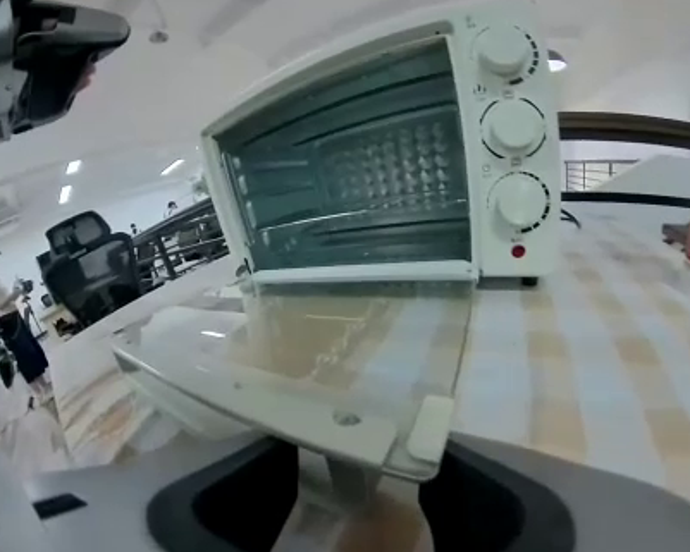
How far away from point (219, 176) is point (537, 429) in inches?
17.16

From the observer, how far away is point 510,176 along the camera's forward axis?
7.11 inches

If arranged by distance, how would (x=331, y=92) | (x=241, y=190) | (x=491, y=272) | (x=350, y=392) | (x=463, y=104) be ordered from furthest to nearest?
(x=241, y=190)
(x=331, y=92)
(x=491, y=272)
(x=463, y=104)
(x=350, y=392)

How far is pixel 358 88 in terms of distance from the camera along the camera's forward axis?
0.866ft

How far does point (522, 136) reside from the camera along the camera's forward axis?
160mm

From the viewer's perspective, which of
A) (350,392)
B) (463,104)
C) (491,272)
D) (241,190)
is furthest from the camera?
(241,190)

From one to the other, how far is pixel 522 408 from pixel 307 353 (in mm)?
154

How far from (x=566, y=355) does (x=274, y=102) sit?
0.376 m

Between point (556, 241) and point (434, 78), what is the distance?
8.09 inches

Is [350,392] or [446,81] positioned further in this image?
[446,81]

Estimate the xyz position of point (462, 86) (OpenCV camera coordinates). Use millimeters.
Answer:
(90, -155, 174)

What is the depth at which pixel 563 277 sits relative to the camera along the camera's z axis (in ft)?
0.729

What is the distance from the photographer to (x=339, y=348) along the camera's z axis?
19.6 centimetres

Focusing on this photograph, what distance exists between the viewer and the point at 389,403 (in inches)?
5.18

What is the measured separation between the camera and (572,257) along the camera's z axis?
0.868 ft

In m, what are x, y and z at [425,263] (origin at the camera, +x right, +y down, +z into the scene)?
(0.083, -0.013, 0.259)

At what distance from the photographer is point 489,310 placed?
0.201m

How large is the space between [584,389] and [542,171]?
0.536ft

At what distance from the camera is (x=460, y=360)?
0.503 feet

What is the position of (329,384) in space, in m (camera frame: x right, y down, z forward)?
(-0.011, 0.069, 0.157)

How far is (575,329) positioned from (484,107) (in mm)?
185

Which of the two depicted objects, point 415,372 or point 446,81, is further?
point 446,81

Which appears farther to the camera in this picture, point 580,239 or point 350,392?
point 580,239
